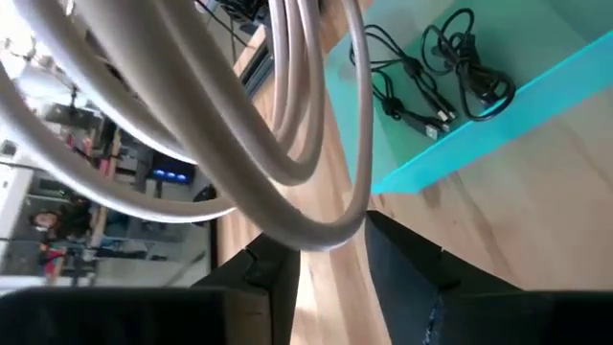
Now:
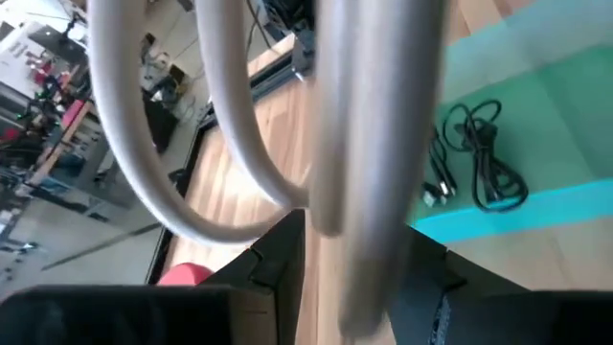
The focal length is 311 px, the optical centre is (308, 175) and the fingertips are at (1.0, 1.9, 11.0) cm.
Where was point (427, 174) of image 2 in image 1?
[422, 108]
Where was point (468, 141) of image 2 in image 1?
[448, 59]
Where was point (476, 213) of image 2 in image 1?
[472, 126]
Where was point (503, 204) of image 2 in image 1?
[493, 107]
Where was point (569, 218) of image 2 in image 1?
[573, 98]
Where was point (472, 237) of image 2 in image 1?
[482, 152]
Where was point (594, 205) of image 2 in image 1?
[592, 77]
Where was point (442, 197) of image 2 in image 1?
[444, 125]
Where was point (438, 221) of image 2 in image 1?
[439, 149]
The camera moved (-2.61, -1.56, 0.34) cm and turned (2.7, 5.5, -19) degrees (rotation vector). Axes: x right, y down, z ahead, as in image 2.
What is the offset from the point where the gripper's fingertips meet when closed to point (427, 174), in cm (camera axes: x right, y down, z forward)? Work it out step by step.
Same point in image 1: (422, 108)
Lens distortion: small
Without the rotation = (422, 108) rotated by (-2.7, -5.5, 19) degrees = (402, 159)
Disparity in x = 402 - 427 = -25 px
Pixels from centre = 402 - 308 = 94 px
Depth = (focal length * move right - pixels from centre * move ahead) / disparity = (311 * (-2.61) - 94 * 0.34) / (-25) = (-811.71 - 31.96) / (-25) = -843.67 / (-25) = 33.7 cm
Right of the camera = (x - centre x) * depth / focal length = (427 - 308) * 33.7 / 311 = 12.9 cm
Down from the camera = (y - centre y) * depth / focal length = (174 - 175) * 33.7 / 311 = -0.1 cm
From the fingertips = (right, down, depth) - fingertips = (12.9, -0.1, 33.7) - (1.0, 1.9, 11.0) = (11.9, -2.0, 22.7) cm
Between the fingers? no
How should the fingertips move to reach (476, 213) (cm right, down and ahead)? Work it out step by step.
Same point in image 1: (472, 126)
Lens distortion: small
Without the rotation = (472, 126) rotated by (-2.7, -5.5, 19) degrees = (440, 191)
Disparity in x = 440 - 476 = -36 px
Pixels from centre = 440 - 308 = 132 px
Depth = (focal length * move right - pixels from centre * move ahead) / disparity = (311 * (-2.61) - 132 * 0.34) / (-36) = (-811.71 - 44.88) / (-36) = -856.59 / (-36) = 23.8 cm
Right of the camera = (x - centre x) * depth / focal length = (476 - 308) * 23.8 / 311 = 12.9 cm
Down from the camera = (y - centre y) * depth / focal length = (213 - 175) * 23.8 / 311 = 2.9 cm
From the fingertips = (right, down, depth) - fingertips = (12.9, 2.9, 23.8) - (1.0, 1.9, 11.0) = (11.9, 1.0, 12.8) cm
Between the fingers? no
